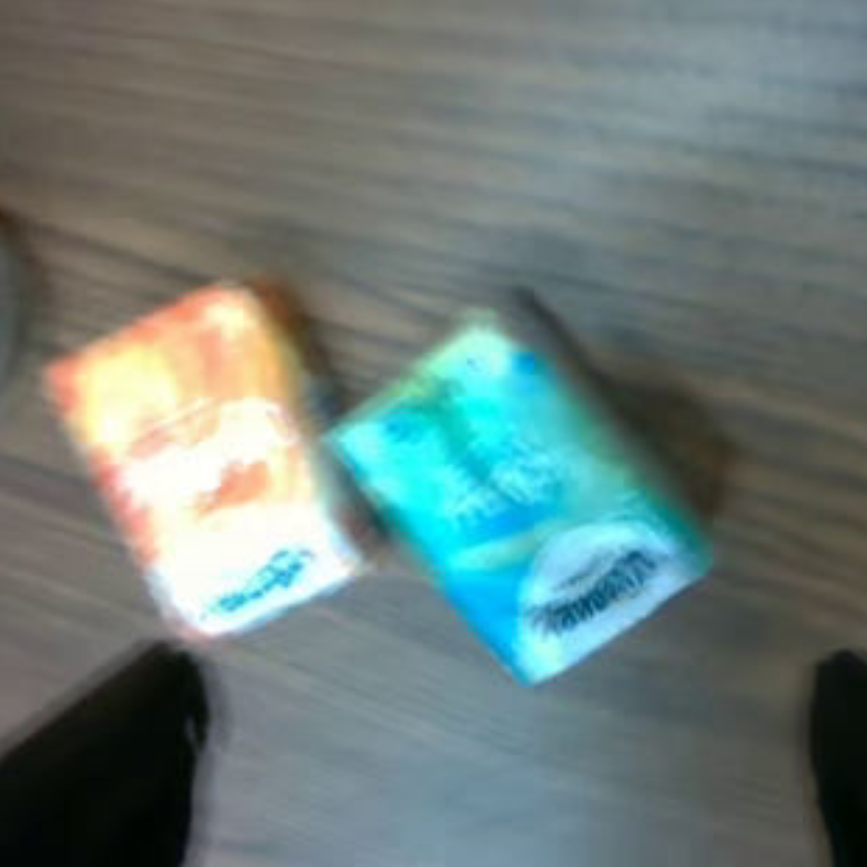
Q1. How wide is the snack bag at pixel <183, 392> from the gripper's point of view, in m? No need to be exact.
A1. about 0.05 m

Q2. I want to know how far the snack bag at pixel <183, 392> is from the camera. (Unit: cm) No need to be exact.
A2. about 20 cm

